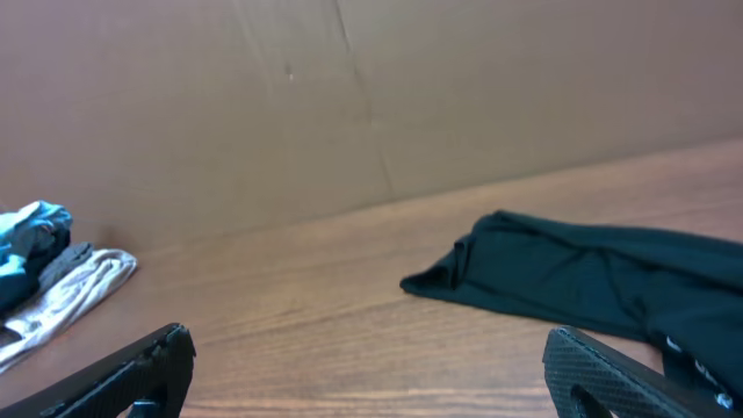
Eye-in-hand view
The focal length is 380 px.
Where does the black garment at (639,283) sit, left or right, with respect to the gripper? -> right
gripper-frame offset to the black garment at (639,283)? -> right: 0.225 m, down: 0.116 m and forward: 0.186 m
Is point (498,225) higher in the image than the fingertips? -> yes
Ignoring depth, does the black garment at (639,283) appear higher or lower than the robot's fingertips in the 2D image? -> higher
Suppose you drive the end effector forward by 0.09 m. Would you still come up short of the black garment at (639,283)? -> yes
